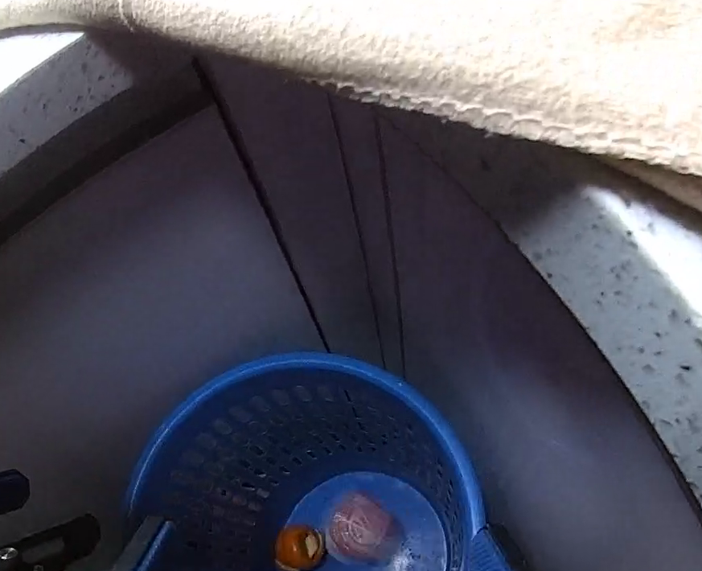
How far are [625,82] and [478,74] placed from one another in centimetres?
2.4

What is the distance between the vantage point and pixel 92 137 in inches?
7.22

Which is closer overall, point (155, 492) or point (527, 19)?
point (527, 19)

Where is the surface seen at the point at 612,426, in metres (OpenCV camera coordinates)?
(0.085, 0.041, 0.139)

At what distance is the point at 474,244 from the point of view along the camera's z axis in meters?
0.182

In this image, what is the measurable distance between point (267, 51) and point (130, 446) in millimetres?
367

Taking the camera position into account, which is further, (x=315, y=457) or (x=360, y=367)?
(x=315, y=457)

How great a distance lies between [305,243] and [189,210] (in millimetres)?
90

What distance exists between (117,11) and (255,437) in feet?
1.119

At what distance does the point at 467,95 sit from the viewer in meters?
0.076

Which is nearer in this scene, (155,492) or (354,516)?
(155,492)

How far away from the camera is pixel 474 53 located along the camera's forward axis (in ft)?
0.247

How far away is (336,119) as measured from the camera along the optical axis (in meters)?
0.253

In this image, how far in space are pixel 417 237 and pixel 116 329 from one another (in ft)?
0.601

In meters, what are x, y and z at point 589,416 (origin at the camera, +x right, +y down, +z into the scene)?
(0.083, 0.041, 0.152)

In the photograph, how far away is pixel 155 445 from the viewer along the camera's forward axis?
0.320 m

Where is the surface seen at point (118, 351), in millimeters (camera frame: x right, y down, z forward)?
(-148, 38, 292)

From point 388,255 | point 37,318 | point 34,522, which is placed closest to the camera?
point 37,318

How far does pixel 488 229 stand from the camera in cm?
16.6

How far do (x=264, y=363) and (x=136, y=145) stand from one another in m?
0.184

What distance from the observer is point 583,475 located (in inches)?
6.90

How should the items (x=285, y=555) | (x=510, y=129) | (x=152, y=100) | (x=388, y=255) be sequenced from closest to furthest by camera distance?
(x=510, y=129) → (x=152, y=100) → (x=388, y=255) → (x=285, y=555)

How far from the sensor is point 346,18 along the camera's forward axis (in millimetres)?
87
